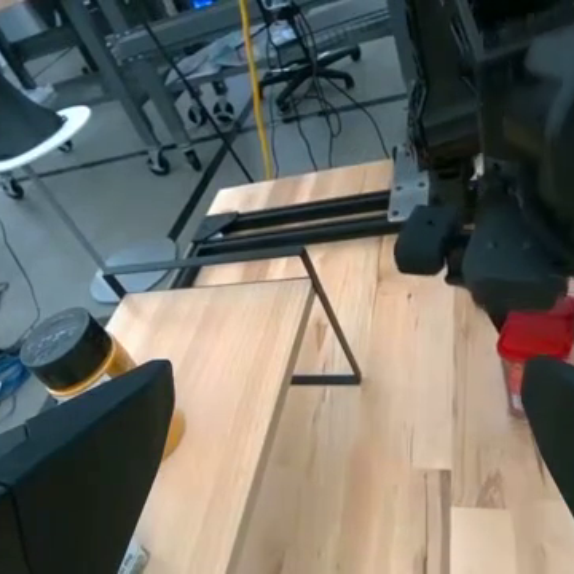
Moving the orange jar at pixel (75, 357) toward the red box at pixel (536, 334): is that a move to the left or to the right in this view?
right
Suppose the gripper extends 8.9 centimetres forward. Do the fingertips end up short of the point level with the orange jar at pixel (75, 357)? (Y/N)
Y
